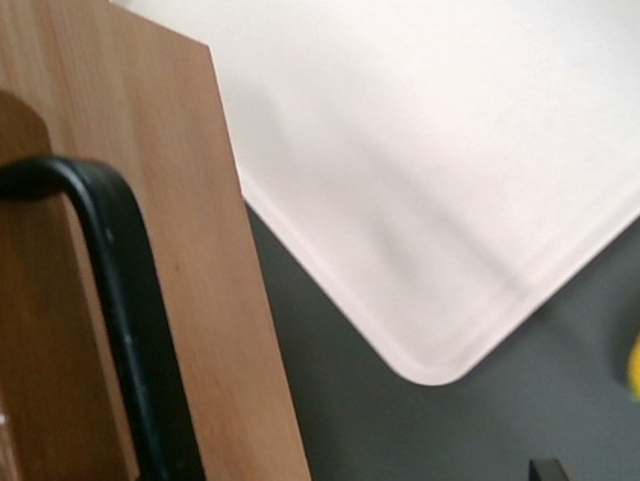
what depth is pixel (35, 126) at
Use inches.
6.5

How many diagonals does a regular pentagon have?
A regular pentagon has five diagonals.

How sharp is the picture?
It is a little soft and grainy, but the main shapes are clear.

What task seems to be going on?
Unclear, perhaps moving things on a tabletop

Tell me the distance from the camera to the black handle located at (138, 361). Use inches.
4.9

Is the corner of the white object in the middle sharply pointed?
No, that corner is rounded.

